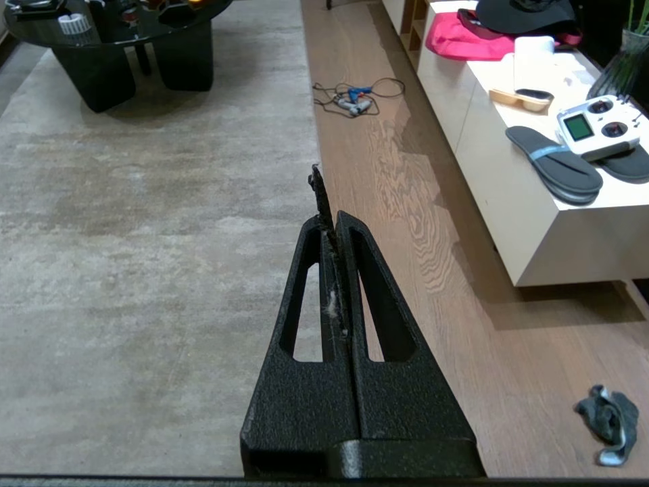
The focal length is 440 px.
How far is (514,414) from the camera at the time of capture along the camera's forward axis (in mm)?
1076

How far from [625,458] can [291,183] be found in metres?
1.215

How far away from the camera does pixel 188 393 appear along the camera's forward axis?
3.550ft

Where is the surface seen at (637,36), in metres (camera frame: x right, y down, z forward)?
(0.756, -0.503, 1.107)

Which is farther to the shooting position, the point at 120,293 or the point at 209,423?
the point at 120,293

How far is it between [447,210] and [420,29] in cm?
99.1

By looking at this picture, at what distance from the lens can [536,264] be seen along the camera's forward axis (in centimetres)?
113.7

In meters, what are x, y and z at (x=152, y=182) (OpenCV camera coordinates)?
(-0.644, -0.228, 1.586)

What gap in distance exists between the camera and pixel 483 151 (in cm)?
132.0

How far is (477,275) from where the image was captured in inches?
53.28

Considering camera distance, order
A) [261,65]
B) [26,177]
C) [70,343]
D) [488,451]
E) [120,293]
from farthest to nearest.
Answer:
[261,65], [26,177], [120,293], [70,343], [488,451]

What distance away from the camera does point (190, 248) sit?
139.0cm

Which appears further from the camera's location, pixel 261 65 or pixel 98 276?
pixel 261 65

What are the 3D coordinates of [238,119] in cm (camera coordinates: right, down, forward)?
(-37.2, -53.2, 185.7)

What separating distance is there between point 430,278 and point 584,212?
1.512ft

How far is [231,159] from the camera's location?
168.3 centimetres

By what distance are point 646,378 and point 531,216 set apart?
526 millimetres

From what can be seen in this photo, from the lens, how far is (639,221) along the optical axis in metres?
1.057

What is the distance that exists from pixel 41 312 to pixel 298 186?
0.920 m

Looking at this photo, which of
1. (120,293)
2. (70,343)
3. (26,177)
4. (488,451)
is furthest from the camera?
(26,177)

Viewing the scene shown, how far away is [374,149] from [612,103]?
82.0 centimetres

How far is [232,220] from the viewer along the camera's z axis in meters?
1.475

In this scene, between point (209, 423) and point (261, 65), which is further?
point (261, 65)
